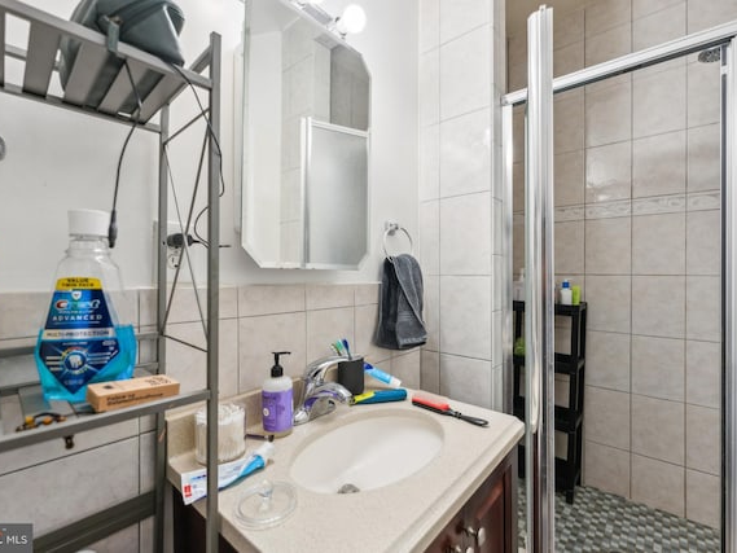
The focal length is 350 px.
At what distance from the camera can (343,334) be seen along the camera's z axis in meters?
1.11

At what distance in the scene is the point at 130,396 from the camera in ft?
1.34

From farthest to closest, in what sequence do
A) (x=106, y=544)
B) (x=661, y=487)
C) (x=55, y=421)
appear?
(x=661, y=487) > (x=106, y=544) > (x=55, y=421)

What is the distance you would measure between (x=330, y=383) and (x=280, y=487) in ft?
1.05

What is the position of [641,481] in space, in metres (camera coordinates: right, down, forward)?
(1.27, 0.95, 1.66)

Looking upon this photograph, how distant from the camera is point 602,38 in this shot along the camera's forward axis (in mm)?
1757

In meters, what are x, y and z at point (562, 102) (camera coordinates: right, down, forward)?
(1.01, -0.91, 1.85)

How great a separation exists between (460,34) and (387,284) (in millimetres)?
997

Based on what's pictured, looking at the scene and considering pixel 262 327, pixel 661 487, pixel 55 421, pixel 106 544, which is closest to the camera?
pixel 55 421

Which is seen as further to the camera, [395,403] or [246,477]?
[395,403]

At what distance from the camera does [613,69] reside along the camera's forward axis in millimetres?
1100

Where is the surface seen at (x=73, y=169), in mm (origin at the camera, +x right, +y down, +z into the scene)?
(-535, -194, 611)

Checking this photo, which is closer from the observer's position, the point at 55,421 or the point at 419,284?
the point at 55,421

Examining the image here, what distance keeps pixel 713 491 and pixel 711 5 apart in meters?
2.03

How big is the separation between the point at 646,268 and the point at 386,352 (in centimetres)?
131

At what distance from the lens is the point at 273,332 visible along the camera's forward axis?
2.98ft

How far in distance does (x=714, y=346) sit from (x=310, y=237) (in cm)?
173

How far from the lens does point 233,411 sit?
714 millimetres

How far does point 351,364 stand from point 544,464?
1.77 ft

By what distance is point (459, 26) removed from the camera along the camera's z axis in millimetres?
1342

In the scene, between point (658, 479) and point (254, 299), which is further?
point (658, 479)

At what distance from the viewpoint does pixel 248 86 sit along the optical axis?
2.75 feet

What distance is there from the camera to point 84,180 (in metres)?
0.62
